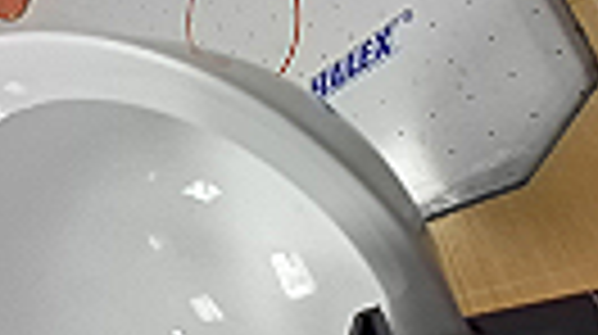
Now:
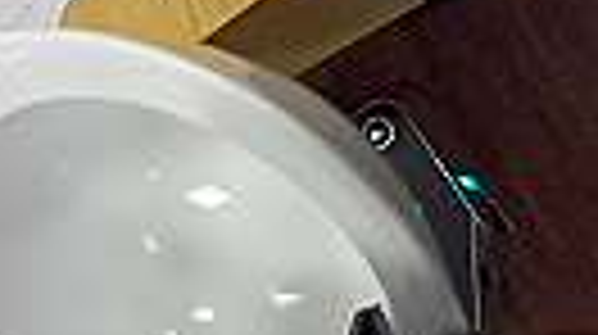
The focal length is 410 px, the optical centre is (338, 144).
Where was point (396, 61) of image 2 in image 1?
hidden
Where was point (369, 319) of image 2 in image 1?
on the gripper
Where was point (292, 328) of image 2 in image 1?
out of view
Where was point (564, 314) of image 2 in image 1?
out of view
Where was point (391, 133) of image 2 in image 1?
hidden
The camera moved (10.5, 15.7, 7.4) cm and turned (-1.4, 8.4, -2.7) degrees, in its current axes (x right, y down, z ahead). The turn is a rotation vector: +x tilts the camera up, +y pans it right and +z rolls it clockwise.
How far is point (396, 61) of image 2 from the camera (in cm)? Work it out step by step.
Same point in image 1: hidden, so can't triangulate
Depth by eye: about 95.8 cm
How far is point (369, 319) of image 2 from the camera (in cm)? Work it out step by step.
Same point in image 1: it moves with the camera, so can't triangulate
Depth by eye: about 12.8 cm
